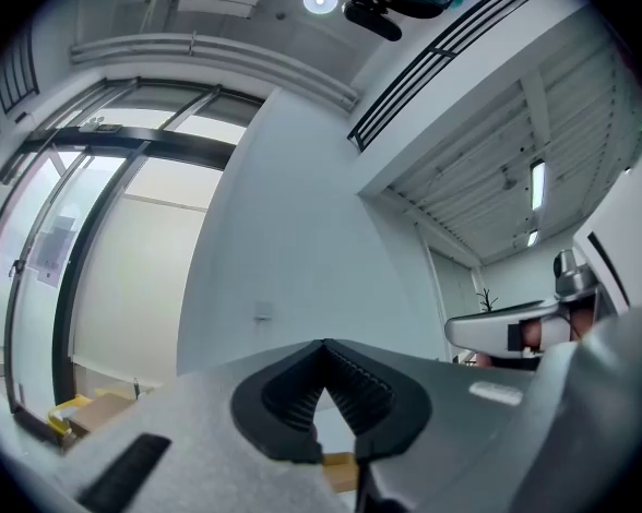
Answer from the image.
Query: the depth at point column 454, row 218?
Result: Roughly 2.3 m from the viewpoint.
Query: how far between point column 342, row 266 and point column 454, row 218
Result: I'd say 2.5 m.
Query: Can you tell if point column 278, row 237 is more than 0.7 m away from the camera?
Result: Yes
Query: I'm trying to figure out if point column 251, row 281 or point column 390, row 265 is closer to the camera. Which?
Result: Point column 251, row 281 sits closer.
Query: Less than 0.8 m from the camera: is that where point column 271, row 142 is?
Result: No
